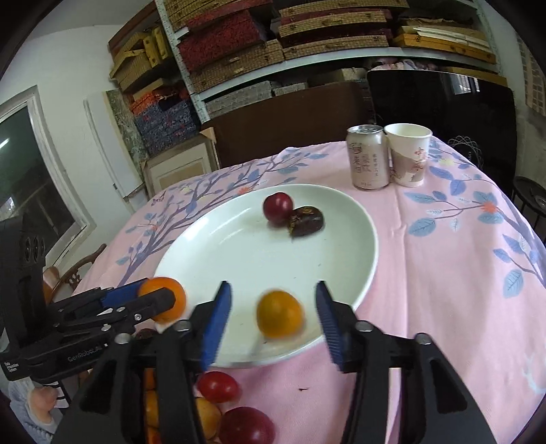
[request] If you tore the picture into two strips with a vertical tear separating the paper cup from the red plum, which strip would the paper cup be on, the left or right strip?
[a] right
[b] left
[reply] a
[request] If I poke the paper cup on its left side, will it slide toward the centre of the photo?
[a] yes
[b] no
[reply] b
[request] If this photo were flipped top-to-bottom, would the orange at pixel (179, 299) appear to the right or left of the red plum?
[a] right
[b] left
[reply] b
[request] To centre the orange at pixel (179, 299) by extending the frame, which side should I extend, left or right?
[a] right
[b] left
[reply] b
